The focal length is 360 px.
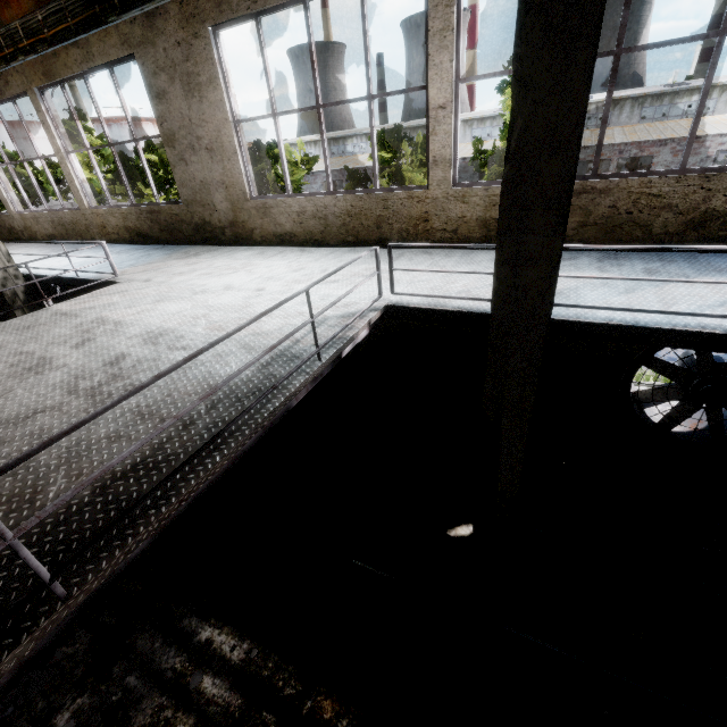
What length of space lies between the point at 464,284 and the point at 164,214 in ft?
25.1

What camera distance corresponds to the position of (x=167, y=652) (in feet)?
16.2

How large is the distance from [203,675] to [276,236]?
719 centimetres

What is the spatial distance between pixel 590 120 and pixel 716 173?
7894 centimetres

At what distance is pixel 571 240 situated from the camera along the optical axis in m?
5.21

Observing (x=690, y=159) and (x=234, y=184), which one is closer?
(x=234, y=184)

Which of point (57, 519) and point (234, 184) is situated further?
point (234, 184)

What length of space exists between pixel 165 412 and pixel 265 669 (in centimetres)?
406

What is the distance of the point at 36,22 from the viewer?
24.2ft

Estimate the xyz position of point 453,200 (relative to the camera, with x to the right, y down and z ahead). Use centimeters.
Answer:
(140, -253, 565)

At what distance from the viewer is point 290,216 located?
7090 millimetres

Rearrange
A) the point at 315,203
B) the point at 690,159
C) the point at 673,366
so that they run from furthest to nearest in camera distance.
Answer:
the point at 690,159 > the point at 315,203 > the point at 673,366

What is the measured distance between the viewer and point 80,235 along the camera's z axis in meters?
10.5

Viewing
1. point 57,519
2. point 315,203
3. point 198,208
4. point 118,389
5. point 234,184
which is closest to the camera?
point 57,519

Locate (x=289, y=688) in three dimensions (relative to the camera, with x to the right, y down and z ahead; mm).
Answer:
(-916, 4008, 4477)

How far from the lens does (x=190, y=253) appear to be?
786cm

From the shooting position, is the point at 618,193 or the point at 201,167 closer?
the point at 618,193

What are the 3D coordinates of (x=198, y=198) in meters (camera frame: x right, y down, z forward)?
(-3.59, -3.59, 7.89)

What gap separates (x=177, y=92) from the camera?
22.5 ft

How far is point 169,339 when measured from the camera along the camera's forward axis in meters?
3.94

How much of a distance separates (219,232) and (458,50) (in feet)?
18.6

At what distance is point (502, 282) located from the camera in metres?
2.95

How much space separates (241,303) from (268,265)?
187cm
